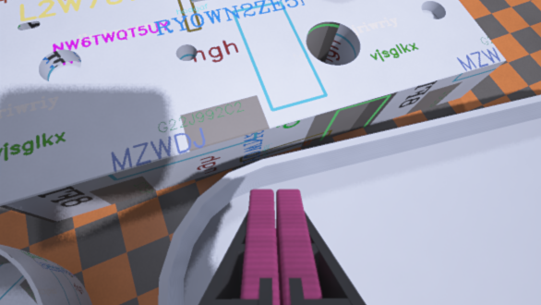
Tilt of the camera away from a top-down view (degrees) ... 21
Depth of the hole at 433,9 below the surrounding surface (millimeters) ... 6
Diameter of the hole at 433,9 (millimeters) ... 13
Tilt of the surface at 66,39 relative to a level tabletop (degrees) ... 0
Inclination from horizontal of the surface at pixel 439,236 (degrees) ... 0
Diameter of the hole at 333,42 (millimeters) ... 26
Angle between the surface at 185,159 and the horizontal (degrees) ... 90
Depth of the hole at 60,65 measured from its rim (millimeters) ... 8
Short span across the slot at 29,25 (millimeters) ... 4
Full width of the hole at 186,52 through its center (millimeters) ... 9
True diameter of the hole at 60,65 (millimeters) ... 17
